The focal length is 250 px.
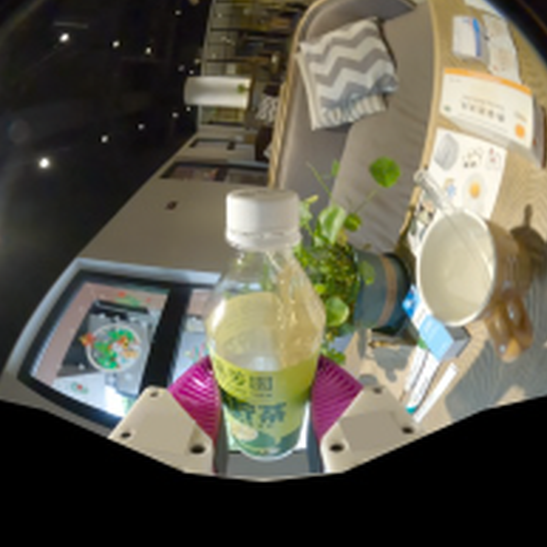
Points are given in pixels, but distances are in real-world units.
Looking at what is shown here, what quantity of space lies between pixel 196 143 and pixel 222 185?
2.67m

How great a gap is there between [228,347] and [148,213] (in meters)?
2.63

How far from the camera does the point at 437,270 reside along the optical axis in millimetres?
185

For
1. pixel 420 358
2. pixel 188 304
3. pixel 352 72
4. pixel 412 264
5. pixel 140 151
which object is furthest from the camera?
pixel 140 151

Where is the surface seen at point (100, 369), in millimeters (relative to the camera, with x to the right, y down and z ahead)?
(-979, 577, 1076)

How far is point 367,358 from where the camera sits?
405 mm

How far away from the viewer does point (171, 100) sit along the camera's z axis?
11.215 ft

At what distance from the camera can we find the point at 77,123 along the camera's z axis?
136.9 centimetres

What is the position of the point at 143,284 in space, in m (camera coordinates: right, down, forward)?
(-0.972, 0.098, 1.674)

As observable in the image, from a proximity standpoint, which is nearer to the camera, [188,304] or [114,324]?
[114,324]

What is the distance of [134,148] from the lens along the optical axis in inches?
99.25

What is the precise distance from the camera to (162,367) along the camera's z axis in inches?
48.36

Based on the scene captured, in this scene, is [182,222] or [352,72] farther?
[182,222]

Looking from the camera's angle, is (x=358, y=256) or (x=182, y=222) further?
(x=182, y=222)

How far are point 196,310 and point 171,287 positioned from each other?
291 mm

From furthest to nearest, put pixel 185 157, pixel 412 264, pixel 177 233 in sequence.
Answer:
pixel 185 157, pixel 177 233, pixel 412 264

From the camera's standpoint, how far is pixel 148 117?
2.77 meters

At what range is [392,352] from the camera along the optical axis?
14.07 inches

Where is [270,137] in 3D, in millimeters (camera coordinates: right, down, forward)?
(-29, -2020, 3299)

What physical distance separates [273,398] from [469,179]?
1.091ft

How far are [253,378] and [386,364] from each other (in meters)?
0.36

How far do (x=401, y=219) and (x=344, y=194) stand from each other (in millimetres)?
437

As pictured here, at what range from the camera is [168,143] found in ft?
11.76
